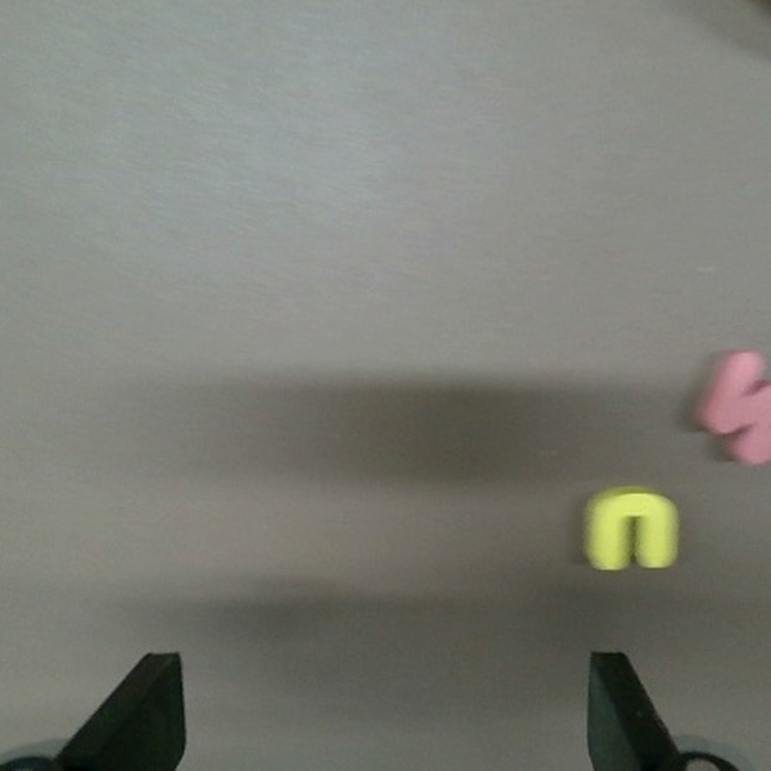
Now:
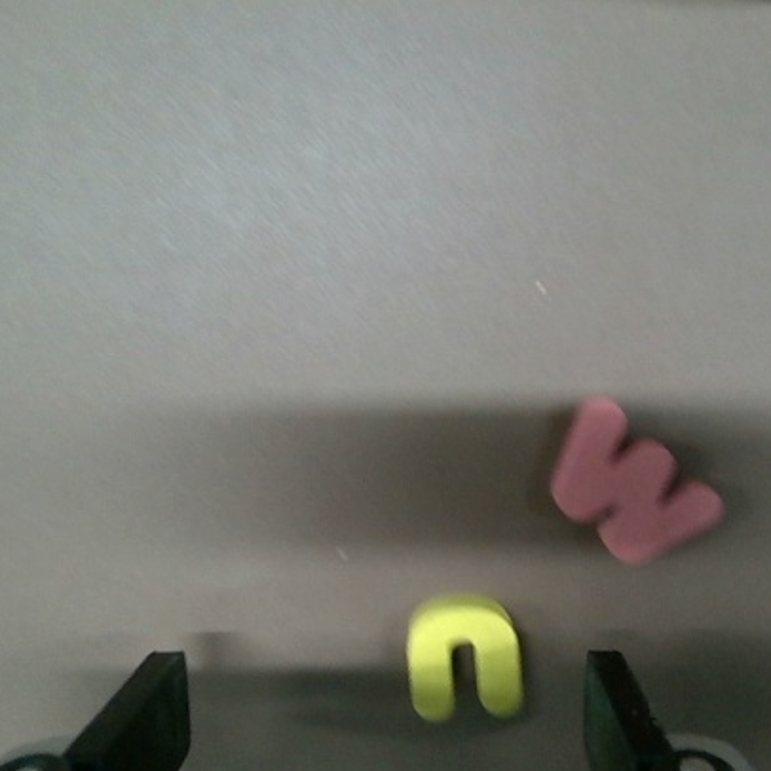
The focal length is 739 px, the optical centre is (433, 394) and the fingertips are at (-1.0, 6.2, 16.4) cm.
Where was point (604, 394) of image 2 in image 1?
[747, 346]
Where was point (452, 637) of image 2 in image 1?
[626, 514]
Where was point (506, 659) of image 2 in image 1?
[668, 527]
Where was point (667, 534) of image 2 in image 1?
out of view
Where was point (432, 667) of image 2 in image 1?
[607, 535]
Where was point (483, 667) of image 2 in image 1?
[651, 532]
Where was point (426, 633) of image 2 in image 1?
[603, 512]
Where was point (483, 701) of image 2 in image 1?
[649, 556]
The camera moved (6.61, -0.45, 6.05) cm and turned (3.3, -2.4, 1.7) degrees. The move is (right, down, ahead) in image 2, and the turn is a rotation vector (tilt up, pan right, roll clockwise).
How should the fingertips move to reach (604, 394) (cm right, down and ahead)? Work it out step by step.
In image 1: (747, 346)
Lens distortion: small
Corrected for the turn = (747, 346) rotated by (-3.3, 2.4, -1.7) degrees = (782, 378)
Shift in x = 782 - 604 = 178 px
Pixels from centre = 782 - 433 = 349 px
Depth = (focal length * move right - pixels from centre * move ahead) / shift = (739 * 6.61 - 349 * 6.05) / 178 = (4884.79 - 2111.45) / 178 = 2773.34 / 178 = 15.6 cm
Right of the camera = (x - centre x) * depth / focal length = (604 - 433) * 15.6 / 739 = 3.6 cm
Down from the camera = (y - centre y) * depth / focal length = (394 - 394) * 15.6 / 739 = 0.0 cm
Offset = (right, down, depth) - fingertips = (3.6, 0.0, 15.6) - (-1.0, 6.2, 16.4) = (4.6, -6.2, -0.8) cm
If I closed now, would that point be between the fingertips? no
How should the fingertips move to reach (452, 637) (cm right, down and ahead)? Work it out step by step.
In image 1: (626, 514)
Lens distortion: small
Corrected for the turn = (626, 514) rotated by (-3.3, 2.4, -1.7) degrees = (666, 553)
Shift in x = 666 - 452 = 214 px
Pixels from centre = 666 - 433 = 233 px
Depth = (focal length * move right - pixels from centre * move ahead) / shift = (739 * 6.61 - 233 * 6.05) / 214 = (4884.79 - 1409.65) / 214 = 3475.14 / 214 = 16.2 cm
Right of the camera = (x - centre x) * depth / focal length = (452 - 433) * 16.2 / 739 = 0.4 cm
Down from the camera = (y - centre y) * depth / focal length = (637 - 394) * 16.2 / 739 = 5.3 cm
Offset = (right, down, depth) - fingertips = (0.4, 5.3, 16.2) - (-1.0, 6.2, 16.4) = (1.4, -0.9, -0.2) cm
If I closed now, would that point be between the fingertips? yes
